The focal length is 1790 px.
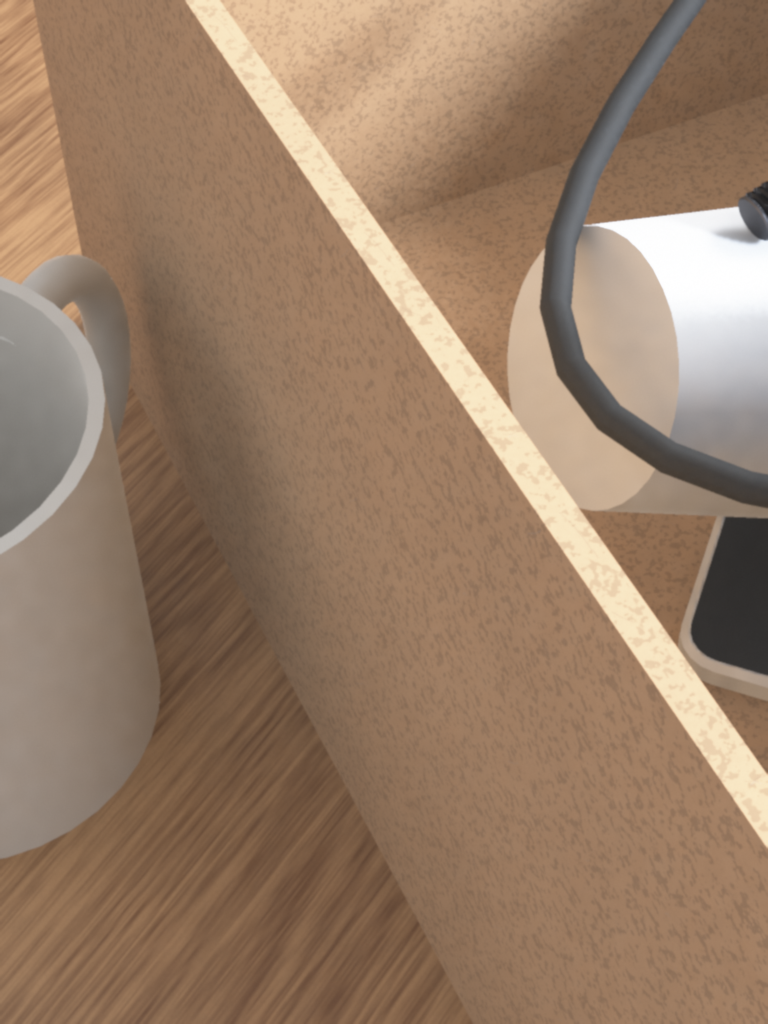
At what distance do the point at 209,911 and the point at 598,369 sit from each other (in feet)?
0.451

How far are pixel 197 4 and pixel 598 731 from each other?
0.442 feet

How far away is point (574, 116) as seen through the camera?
1.638ft

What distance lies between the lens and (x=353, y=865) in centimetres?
37.7

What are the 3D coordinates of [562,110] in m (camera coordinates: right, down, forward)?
(0.049, -0.111, 0.495)

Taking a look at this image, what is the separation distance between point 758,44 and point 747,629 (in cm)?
19.7

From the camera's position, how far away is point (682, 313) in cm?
32.4

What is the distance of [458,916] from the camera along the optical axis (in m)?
0.334

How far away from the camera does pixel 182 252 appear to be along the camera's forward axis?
1.151ft

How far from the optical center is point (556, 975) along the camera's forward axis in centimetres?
28.6

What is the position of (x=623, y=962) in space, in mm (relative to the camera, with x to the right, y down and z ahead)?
(34, 63, 251)

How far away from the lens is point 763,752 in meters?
0.390

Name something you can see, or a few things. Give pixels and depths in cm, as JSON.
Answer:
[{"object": "mug", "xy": [67, 558], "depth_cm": 32.5}]

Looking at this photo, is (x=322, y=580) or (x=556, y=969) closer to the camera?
(x=556, y=969)

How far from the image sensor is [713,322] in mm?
326

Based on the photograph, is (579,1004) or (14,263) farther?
(14,263)

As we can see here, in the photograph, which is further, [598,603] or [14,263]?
[14,263]

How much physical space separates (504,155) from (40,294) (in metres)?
0.177
